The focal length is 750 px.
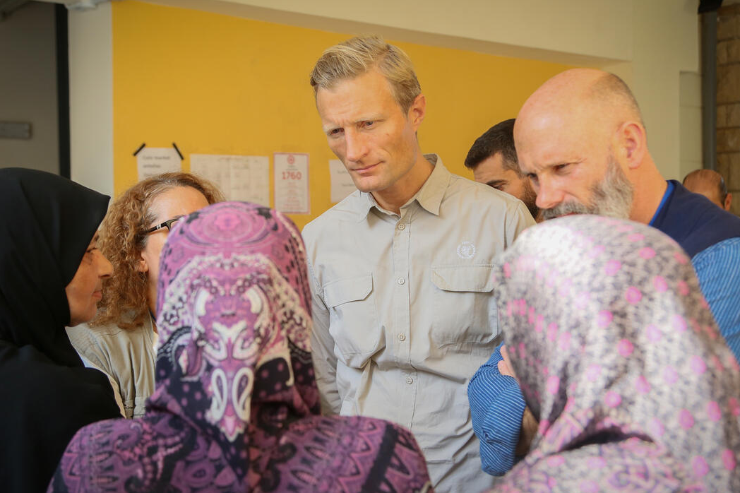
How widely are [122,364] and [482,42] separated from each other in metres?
3.76

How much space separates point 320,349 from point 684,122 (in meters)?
5.05

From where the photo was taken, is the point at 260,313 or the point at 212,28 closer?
the point at 260,313

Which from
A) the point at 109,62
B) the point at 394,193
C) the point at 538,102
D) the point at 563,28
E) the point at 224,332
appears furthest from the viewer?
the point at 563,28

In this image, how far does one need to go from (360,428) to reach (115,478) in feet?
1.14

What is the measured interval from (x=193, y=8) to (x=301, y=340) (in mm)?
3513

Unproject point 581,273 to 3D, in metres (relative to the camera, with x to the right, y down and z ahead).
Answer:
(0.29, 0.04, 1.02)

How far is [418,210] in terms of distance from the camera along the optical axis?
206 cm

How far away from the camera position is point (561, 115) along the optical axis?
5.17ft

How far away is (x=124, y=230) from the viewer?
2370 millimetres

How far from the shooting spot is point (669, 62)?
19.8ft

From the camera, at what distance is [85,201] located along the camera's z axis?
174 centimetres

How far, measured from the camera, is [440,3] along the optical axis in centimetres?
489

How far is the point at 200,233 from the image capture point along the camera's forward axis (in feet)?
3.55

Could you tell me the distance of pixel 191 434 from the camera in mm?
1030

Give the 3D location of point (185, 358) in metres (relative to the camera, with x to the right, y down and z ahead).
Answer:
(-0.25, 0.15, 1.02)

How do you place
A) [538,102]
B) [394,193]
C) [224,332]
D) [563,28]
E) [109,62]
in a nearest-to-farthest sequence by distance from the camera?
[224,332] → [538,102] → [394,193] → [109,62] → [563,28]

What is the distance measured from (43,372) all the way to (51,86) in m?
6.03

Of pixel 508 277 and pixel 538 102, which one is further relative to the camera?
pixel 538 102

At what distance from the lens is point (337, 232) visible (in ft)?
6.98

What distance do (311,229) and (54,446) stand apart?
1.00m

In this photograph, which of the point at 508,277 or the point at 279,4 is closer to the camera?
the point at 508,277

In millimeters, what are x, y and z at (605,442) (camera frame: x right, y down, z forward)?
(319, 266, 1014)
